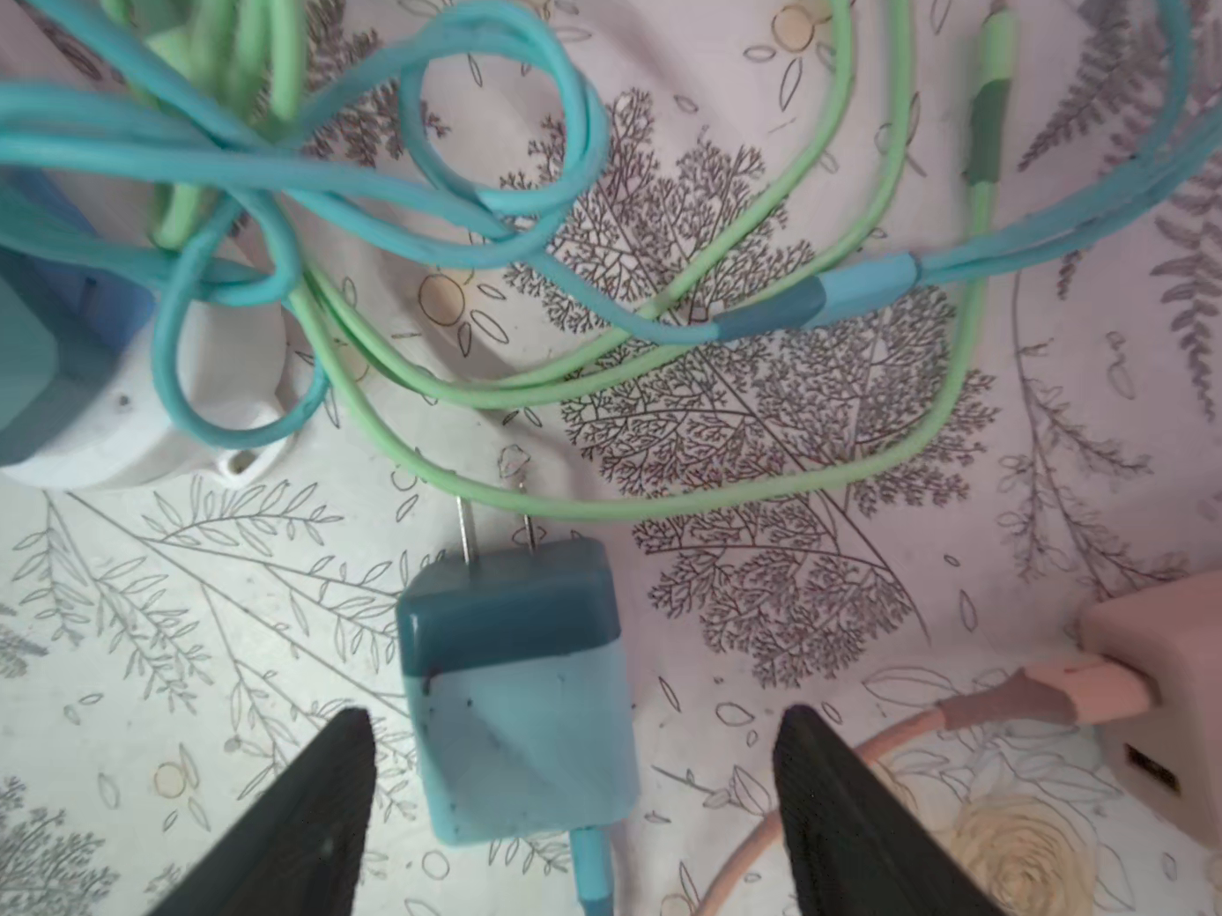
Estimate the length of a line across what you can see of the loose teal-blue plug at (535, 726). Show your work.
True span ≈ 3.9 cm
Edge pixels: (417, 743), (632, 713)
Span in pixels = √((632 − 417)² + (743 − 713)²) = 217 px
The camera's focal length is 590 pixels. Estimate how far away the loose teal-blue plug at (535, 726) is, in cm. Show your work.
Distance from the camera = focal length × true span ÷ span in pixels = 590 × 3.9 ÷ 217 = 10.6 cm
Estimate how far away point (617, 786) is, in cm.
11.0
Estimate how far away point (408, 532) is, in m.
0.135
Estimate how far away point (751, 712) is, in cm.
13.6
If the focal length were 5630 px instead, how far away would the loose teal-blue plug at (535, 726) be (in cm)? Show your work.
Distance from the camera = focal length × true span ÷ span in pixels = 5630 × 3.9 ÷ 217 = 101.2 cm
